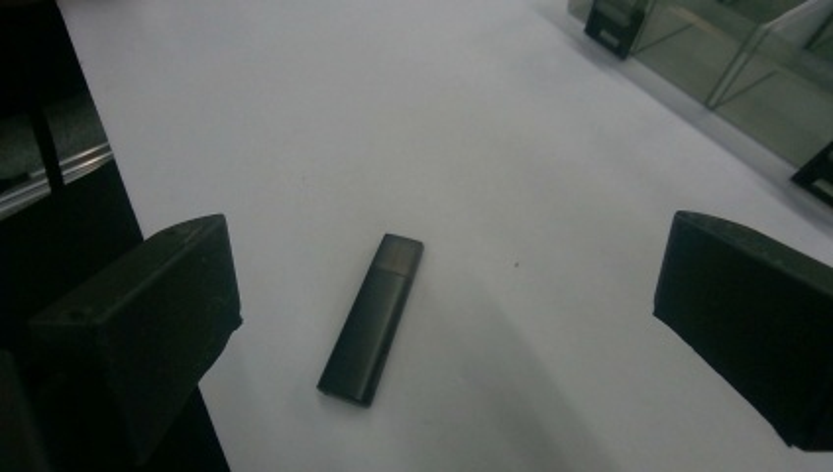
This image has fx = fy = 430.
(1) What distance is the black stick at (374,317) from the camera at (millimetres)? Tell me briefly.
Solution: Its depth is about 146 millimetres.
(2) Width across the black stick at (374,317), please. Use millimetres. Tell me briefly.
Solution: That'd be about 17 millimetres.
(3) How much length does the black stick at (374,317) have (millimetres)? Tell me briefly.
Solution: Somewhere around 61 millimetres.
